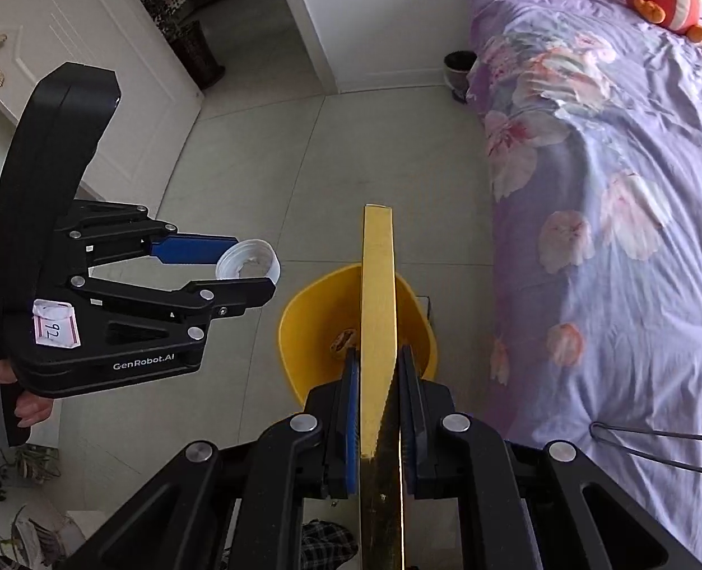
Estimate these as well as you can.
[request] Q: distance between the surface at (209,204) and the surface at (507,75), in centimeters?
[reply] Around 111.7 centimeters.
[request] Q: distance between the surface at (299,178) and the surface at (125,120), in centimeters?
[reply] Around 84.9 centimeters.
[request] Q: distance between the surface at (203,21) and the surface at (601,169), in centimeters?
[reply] Around 394.5 centimeters.
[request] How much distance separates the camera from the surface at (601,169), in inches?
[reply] Maybe 13.1 inches.
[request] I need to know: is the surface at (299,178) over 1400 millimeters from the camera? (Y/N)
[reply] N
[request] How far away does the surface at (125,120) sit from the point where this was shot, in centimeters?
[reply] That's 110.0 centimeters.
